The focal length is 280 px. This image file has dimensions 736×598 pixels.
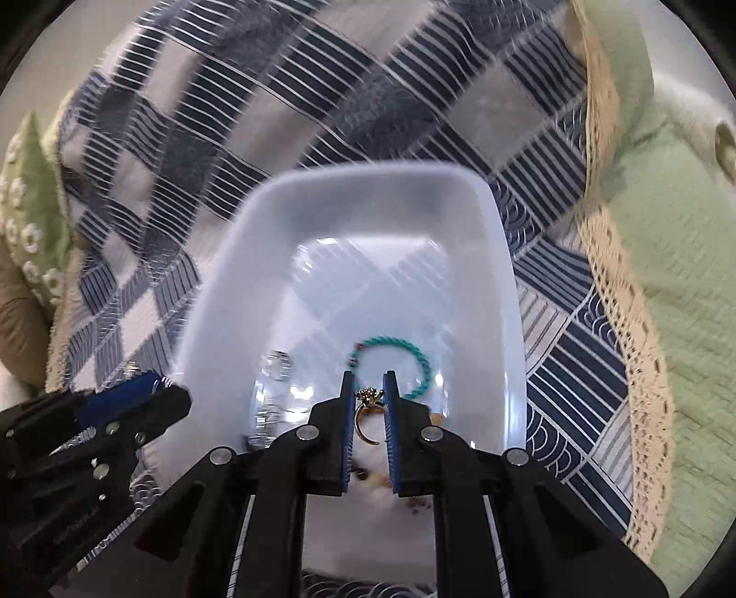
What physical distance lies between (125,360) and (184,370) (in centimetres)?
20.0

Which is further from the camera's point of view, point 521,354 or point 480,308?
point 480,308

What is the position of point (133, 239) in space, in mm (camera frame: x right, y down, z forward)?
(-330, -95, 293)

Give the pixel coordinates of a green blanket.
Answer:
[667,276]

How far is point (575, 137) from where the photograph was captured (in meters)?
0.160

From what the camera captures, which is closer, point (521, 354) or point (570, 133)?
point (521, 354)

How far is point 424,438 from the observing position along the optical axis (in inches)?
3.03

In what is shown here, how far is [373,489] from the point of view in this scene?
16.5 cm

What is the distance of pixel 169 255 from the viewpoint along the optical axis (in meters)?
0.310

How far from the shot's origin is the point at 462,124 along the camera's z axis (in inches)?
7.64

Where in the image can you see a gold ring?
(367, 412)

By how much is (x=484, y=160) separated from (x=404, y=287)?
0.138 m

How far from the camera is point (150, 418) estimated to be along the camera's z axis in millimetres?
90

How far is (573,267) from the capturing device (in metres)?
0.201

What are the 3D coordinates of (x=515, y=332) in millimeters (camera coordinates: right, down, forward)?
(80, 14, 137)

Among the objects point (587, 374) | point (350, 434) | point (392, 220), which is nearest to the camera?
point (350, 434)

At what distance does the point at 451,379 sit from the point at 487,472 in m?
0.132

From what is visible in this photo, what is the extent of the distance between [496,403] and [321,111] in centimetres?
24.9

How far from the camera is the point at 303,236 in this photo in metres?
0.275
